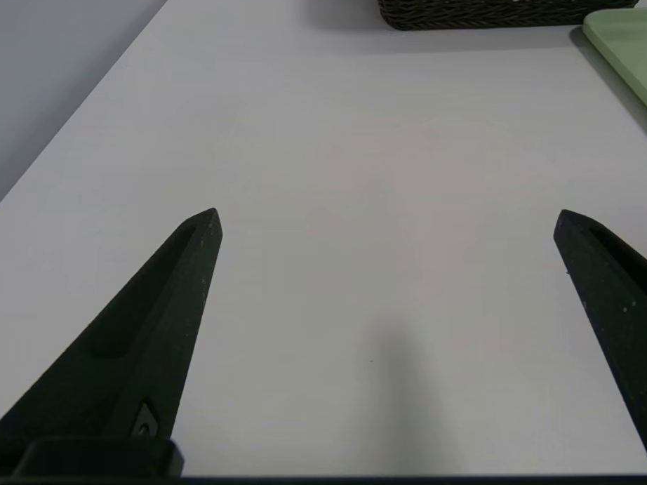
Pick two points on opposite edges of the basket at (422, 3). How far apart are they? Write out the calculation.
Real span ≈ 24.0 cm
Edge pixels: (379, 4), (634, 4)
Apparent span = 634 - 379 = 255 px
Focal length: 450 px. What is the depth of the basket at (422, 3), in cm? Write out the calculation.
Distance from the camera = focal length * real span / apparent span = 450 * 24.0 / 255 = 42.4 cm
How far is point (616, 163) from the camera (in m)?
0.280
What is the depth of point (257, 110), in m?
0.347
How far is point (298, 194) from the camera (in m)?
0.274
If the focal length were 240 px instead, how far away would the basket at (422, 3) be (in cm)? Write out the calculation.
Distance from the camera = focal length * real span / apparent span = 240 * 24.0 / 255 = 22.6 cm
